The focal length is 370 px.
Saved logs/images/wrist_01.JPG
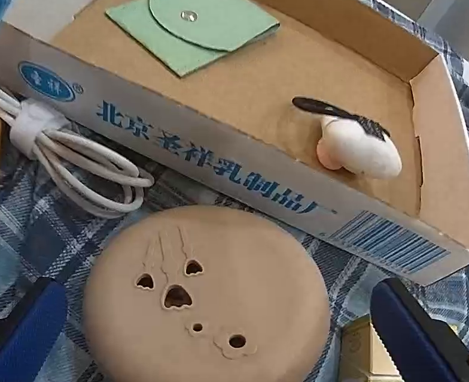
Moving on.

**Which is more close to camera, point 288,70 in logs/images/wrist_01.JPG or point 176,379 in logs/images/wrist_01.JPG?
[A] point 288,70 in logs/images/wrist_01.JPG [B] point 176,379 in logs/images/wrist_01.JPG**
[B]

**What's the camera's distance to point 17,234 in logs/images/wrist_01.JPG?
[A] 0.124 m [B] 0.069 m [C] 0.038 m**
[A]

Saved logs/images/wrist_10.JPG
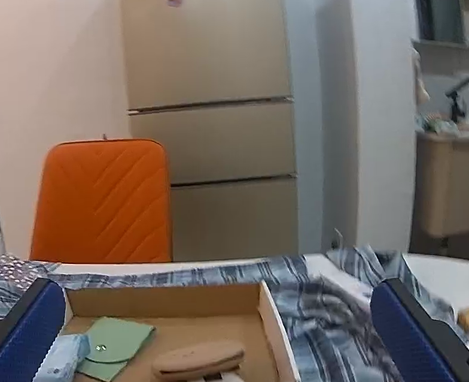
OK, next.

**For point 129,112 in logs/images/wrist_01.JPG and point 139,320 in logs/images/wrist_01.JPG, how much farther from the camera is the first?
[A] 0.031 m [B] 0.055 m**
[A]

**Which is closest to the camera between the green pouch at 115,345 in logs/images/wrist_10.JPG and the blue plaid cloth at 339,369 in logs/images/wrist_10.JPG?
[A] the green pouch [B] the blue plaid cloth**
[B]

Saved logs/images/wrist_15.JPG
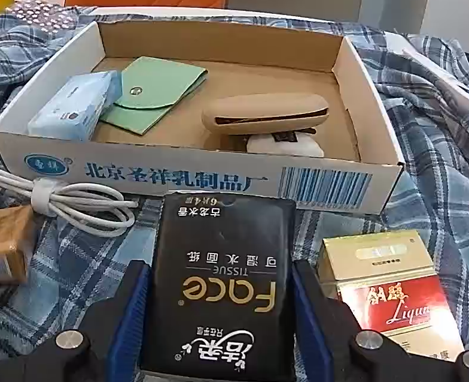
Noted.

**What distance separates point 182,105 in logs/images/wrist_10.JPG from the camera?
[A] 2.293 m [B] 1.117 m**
[B]

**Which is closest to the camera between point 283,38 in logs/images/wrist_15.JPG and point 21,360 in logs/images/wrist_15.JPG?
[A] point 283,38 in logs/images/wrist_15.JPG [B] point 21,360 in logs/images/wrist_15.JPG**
[B]

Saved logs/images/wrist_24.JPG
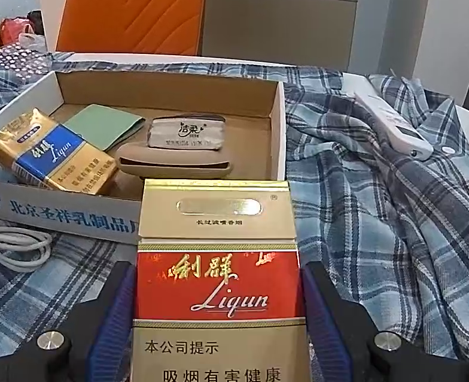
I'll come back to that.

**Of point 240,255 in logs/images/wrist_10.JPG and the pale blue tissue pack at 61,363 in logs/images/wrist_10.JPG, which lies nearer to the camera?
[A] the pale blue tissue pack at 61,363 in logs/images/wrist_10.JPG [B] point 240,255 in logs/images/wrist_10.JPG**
[A]

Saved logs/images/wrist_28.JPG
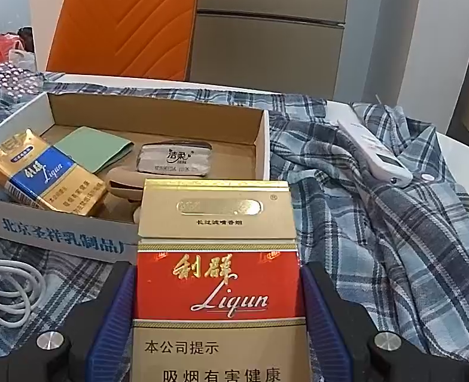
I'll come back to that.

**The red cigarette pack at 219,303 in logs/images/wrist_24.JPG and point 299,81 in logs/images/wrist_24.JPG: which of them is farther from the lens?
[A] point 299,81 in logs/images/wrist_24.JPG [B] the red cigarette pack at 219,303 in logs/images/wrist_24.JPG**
[A]

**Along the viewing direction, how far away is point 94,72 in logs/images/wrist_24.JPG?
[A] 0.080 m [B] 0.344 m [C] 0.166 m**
[B]

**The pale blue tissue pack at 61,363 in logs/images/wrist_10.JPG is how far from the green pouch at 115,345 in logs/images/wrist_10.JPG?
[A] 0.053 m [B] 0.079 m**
[B]

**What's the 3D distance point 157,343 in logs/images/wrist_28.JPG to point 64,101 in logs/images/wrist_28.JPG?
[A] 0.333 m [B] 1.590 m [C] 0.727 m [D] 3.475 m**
[A]

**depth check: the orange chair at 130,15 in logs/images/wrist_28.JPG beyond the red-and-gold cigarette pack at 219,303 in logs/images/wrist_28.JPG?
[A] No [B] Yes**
[B]

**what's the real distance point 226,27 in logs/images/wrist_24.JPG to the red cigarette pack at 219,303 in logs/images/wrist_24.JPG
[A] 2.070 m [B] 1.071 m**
[B]

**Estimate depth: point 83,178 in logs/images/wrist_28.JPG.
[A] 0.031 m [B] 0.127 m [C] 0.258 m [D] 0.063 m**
[C]

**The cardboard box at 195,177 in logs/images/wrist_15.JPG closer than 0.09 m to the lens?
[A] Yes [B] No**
[B]

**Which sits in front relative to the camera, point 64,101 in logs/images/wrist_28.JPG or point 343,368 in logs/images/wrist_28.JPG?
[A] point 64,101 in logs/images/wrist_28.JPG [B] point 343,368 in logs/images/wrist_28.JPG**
[B]

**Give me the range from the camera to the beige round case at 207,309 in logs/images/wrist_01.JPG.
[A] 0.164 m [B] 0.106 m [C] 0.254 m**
[B]

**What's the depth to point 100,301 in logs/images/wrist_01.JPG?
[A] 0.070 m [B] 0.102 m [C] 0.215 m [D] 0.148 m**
[B]

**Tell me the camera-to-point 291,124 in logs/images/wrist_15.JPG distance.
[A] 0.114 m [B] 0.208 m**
[B]

